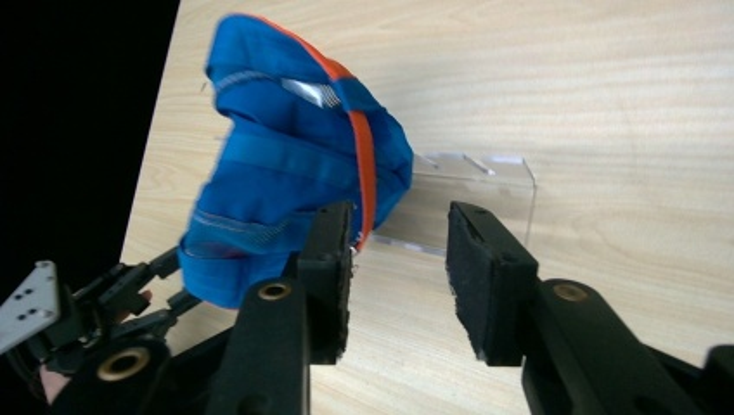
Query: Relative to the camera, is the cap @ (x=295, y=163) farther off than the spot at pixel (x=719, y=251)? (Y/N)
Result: N
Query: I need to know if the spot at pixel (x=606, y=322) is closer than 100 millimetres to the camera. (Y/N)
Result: Y
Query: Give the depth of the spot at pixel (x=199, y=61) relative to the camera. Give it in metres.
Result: 0.52
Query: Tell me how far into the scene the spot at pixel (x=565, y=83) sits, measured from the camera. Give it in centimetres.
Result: 28
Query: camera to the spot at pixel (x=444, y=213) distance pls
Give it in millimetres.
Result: 309
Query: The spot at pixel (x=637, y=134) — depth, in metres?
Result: 0.25
